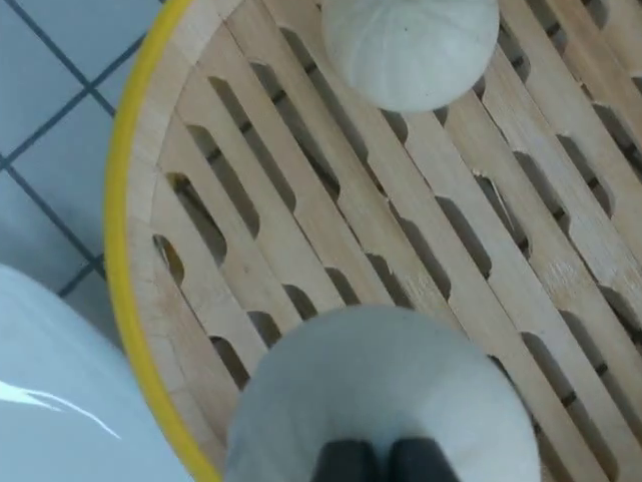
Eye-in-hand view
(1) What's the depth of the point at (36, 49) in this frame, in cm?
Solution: 33.4 cm
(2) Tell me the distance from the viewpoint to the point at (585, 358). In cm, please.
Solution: 27.5 cm
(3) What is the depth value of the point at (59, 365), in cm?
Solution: 31.1 cm
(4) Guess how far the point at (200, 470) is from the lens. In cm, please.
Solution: 24.8 cm
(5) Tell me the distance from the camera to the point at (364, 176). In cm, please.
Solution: 29.1 cm
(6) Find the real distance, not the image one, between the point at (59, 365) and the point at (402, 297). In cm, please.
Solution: 11.9 cm
